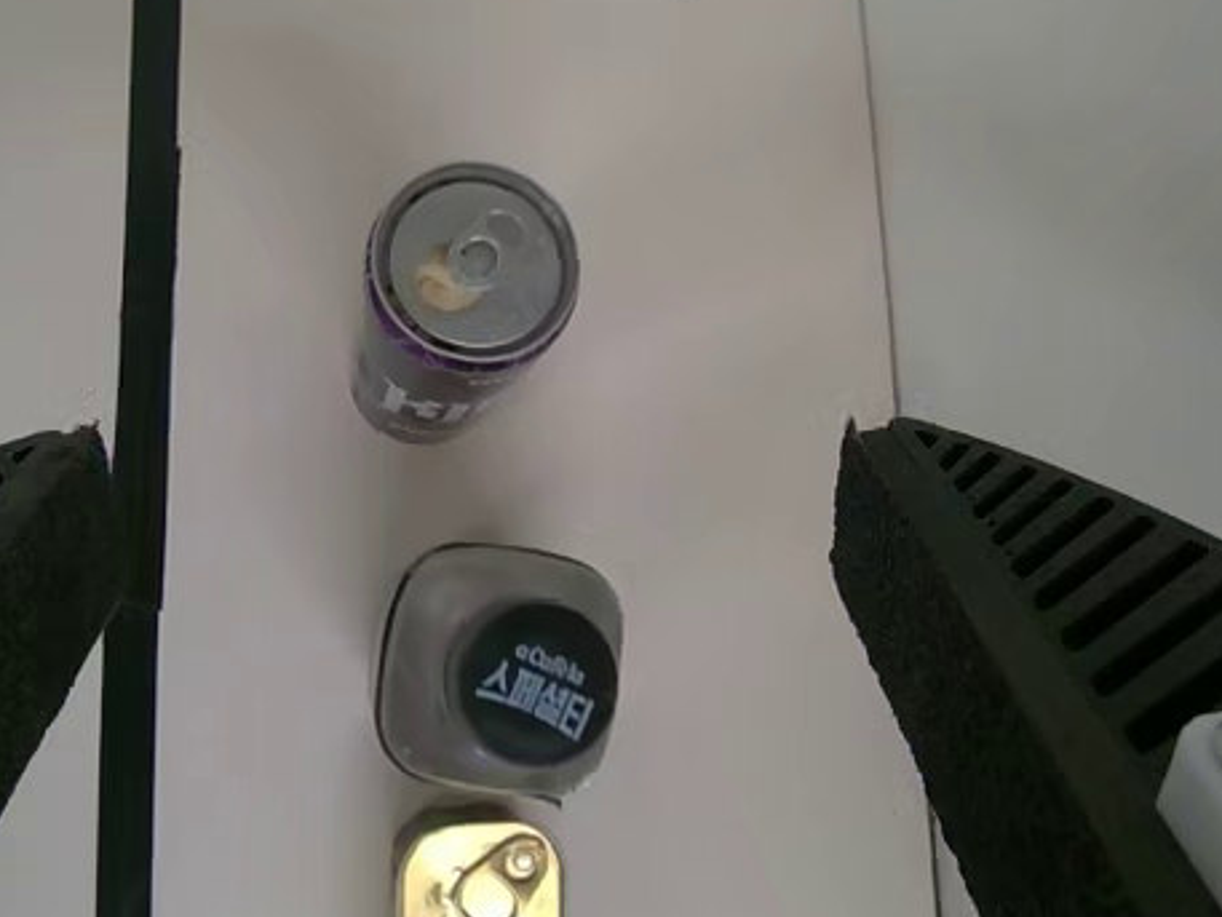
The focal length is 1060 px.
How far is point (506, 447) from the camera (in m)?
0.42
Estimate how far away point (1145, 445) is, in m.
0.33
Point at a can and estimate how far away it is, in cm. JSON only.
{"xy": [471, 247], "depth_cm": 27.4}
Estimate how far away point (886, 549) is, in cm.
10.1
